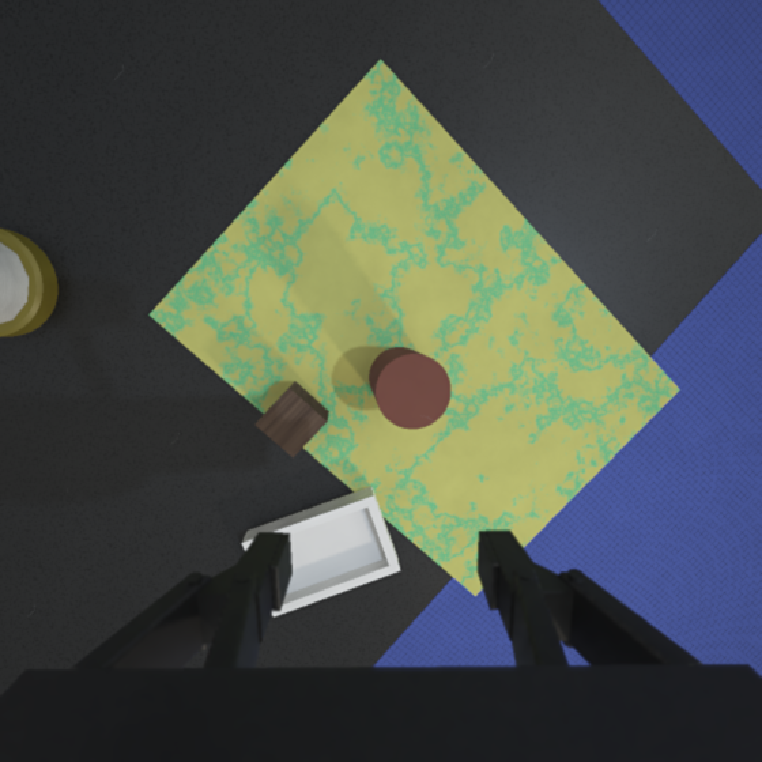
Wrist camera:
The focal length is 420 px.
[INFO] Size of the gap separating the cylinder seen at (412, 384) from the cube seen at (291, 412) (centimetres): 4.5
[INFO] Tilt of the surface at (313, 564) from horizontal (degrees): 0
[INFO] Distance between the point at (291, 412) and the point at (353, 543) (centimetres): 15.1
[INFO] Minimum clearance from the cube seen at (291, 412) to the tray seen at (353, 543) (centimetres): 6.5
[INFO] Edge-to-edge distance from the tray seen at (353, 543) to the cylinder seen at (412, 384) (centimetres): 8.1
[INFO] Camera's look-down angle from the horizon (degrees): 80
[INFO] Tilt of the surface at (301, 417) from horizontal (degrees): 0
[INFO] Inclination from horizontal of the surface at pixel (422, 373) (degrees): 0
